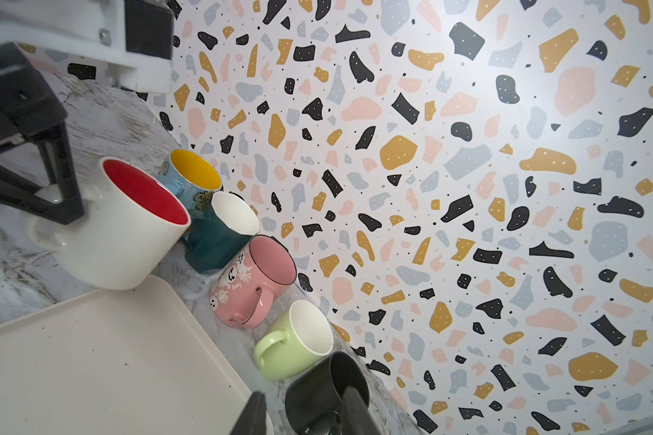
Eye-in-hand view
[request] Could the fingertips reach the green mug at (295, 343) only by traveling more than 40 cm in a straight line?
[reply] No
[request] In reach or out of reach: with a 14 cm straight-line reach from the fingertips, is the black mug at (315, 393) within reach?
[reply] No
